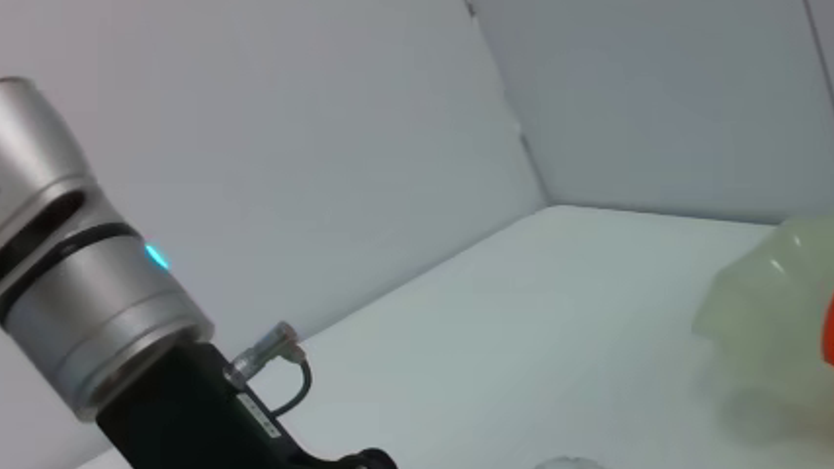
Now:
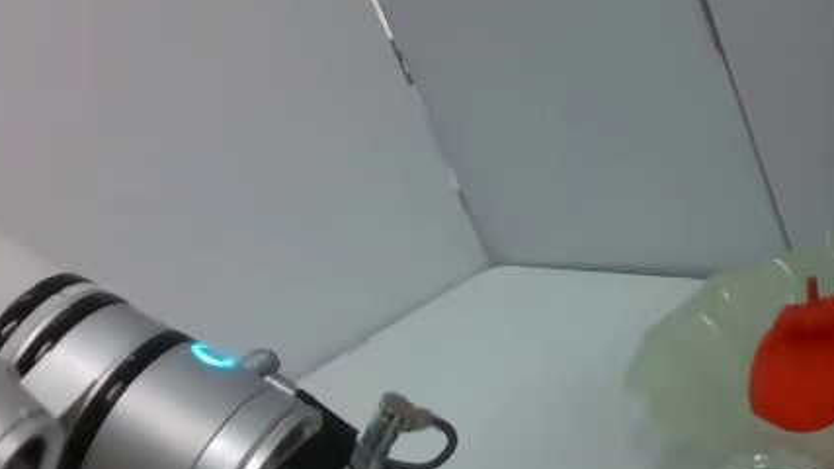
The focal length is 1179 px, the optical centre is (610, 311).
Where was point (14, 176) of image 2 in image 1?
[79, 98]
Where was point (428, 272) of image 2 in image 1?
[486, 209]
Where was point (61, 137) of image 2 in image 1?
[126, 60]
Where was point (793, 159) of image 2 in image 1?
out of view
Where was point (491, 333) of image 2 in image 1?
[549, 272]
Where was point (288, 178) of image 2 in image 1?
[349, 109]
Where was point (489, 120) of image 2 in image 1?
[553, 55]
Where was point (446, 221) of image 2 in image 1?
[505, 158]
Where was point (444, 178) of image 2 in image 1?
[505, 114]
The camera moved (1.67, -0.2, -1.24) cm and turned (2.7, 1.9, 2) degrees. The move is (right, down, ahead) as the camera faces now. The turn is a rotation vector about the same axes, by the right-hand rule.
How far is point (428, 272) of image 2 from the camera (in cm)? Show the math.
In image 1: (486, 209)
Lens distortion: small
Corrected for the turn = (486, 209) rotated by (-2.7, -1.9, -2) degrees = (444, 270)
Disparity in x = 444 - 428 = 16 px
Pixels from centre = 444 - 610 = -166 px
Depth = (focal length * move right - pixels from centre * move ahead) / disparity = (1179 * 1.67 - (-166) * (-1.24)) / 16 = (1968.93 - 205.84) / 16 = 1763.09 / 16 = 110.2 cm
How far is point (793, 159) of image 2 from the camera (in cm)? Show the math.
In image 1: out of view, so can't triangulate
Depth by eye ≈ 76.0 cm
